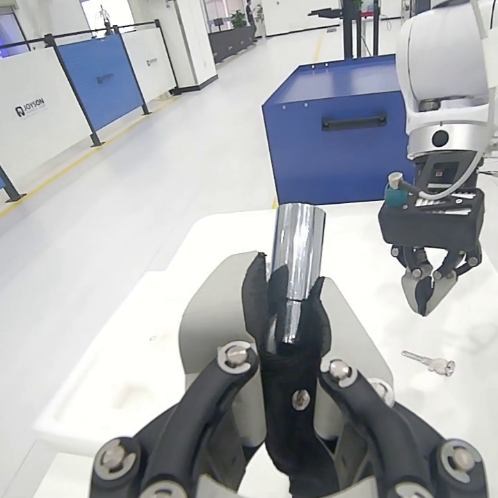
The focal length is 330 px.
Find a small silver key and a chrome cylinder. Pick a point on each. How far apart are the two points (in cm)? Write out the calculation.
Small silver key: pixel (442, 366), depth ≈ 40.9 cm
Chrome cylinder: pixel (297, 254), depth ≈ 12.4 cm
Offset across the image ≈ 21.4 cm
Depth offset = 40.9 - 12.4 = 28.5 cm
Straight-line distance = sqrt(offset across the image^2 + depth offset^2) = sqrt(21.4^2 + 28.5^2) = 35.6 cm
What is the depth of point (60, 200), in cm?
282.7
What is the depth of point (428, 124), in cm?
28.9
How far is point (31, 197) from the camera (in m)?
3.024
